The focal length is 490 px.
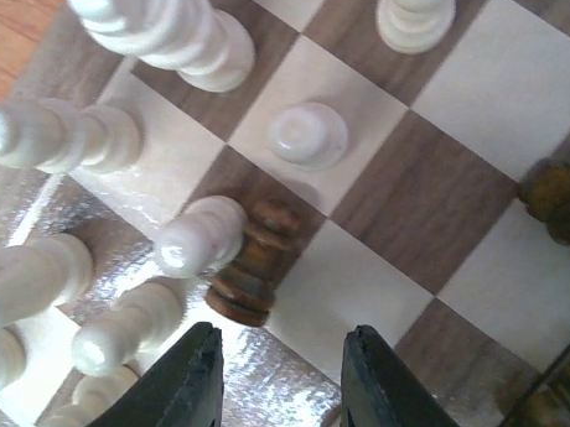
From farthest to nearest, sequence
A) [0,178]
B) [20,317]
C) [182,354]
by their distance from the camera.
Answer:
[0,178] → [20,317] → [182,354]

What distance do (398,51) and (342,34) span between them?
13mm

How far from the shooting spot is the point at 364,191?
11.0 cm

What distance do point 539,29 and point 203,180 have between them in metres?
0.08

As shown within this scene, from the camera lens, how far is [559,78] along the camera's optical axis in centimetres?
10.0

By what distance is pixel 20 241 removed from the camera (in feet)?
0.41

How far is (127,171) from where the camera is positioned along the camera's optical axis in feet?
0.39

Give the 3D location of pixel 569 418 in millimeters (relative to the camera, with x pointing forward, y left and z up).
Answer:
(98, -56, -40)

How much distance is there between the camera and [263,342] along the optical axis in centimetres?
11.8

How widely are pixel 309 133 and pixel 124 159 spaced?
51 millimetres

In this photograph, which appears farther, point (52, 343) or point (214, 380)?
point (52, 343)

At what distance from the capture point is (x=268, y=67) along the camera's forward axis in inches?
4.32

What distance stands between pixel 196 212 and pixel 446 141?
5.6 cm

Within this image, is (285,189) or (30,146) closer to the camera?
(30,146)

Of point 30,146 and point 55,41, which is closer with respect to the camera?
point 30,146

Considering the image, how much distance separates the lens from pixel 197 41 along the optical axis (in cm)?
8.0

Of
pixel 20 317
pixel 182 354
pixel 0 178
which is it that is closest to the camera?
pixel 182 354

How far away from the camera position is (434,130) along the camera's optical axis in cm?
10.6

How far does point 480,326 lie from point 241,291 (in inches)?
2.11

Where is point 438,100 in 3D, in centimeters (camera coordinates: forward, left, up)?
(10.5, -3.3, 2.5)

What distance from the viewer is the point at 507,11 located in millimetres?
100

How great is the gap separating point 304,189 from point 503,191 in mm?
44

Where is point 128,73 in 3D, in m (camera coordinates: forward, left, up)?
(0.116, 0.038, 0.034)
